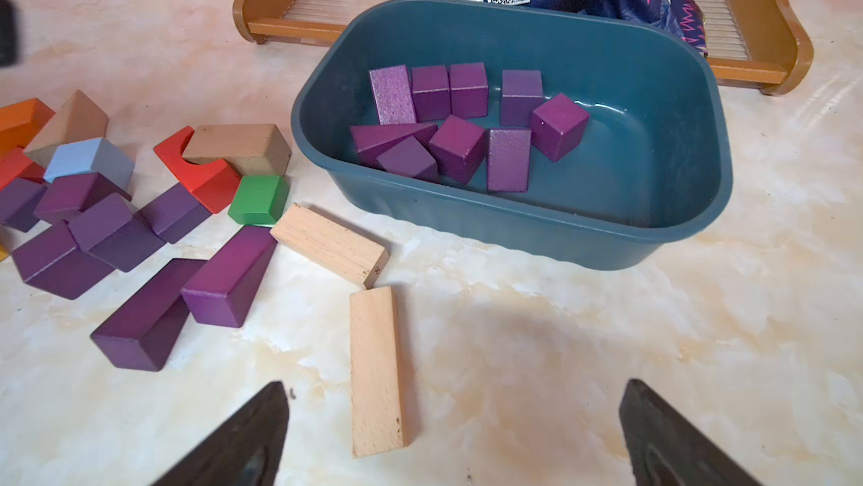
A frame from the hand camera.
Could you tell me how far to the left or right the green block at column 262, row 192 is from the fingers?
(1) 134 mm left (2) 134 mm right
1
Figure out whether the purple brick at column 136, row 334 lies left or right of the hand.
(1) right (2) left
2
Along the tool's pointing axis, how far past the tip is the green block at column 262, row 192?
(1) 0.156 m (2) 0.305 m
1
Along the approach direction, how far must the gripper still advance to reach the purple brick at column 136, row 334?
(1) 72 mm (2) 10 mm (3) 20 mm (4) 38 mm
1
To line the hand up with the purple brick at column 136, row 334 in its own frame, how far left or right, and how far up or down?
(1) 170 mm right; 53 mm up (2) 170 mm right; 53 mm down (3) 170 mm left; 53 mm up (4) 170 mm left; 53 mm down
4
